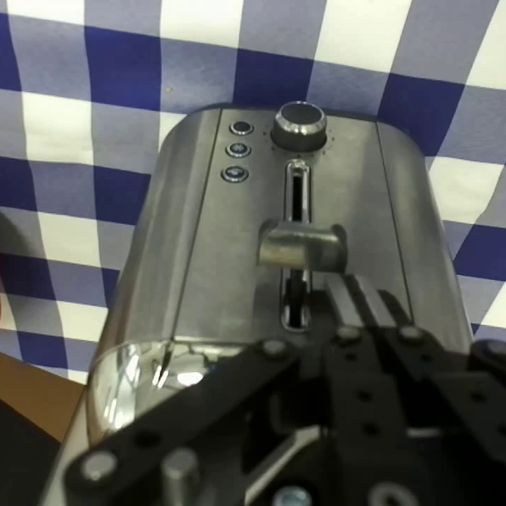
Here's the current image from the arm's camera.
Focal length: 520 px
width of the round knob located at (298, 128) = 24mm
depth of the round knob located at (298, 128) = 236mm
